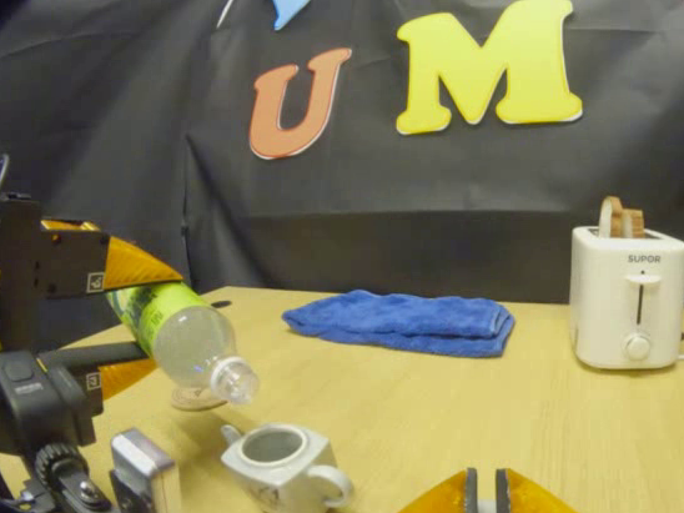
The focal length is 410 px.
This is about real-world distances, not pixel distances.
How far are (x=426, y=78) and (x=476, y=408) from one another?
0.69 m

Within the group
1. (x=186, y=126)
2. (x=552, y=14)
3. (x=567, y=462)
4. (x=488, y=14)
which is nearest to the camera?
(x=567, y=462)

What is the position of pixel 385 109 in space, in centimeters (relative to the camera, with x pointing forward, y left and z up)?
(77.8, -6.5, 34.6)

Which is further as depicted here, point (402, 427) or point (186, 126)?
point (186, 126)

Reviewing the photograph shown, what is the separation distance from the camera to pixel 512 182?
2.033ft

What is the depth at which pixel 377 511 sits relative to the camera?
219 mm

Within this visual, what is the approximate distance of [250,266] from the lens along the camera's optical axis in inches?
41.83

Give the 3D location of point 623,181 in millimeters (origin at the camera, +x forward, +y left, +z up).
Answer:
(489, -416, 148)

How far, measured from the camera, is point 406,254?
0.77 m

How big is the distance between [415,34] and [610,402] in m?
0.84

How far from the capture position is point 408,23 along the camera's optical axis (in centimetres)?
72.8

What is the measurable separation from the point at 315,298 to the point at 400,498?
632 millimetres

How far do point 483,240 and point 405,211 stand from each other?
6.58 inches

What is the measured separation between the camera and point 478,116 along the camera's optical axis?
650 millimetres

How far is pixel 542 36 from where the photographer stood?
1.778ft

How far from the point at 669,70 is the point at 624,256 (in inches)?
15.84

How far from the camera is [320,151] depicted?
0.88 m

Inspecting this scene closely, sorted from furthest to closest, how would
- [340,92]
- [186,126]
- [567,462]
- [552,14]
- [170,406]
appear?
1. [186,126]
2. [340,92]
3. [552,14]
4. [170,406]
5. [567,462]

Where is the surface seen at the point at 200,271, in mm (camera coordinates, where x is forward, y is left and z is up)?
(1155, 442, -37)

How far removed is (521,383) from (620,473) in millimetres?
186

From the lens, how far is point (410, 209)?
74.6 cm

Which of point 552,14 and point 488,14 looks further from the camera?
point 488,14
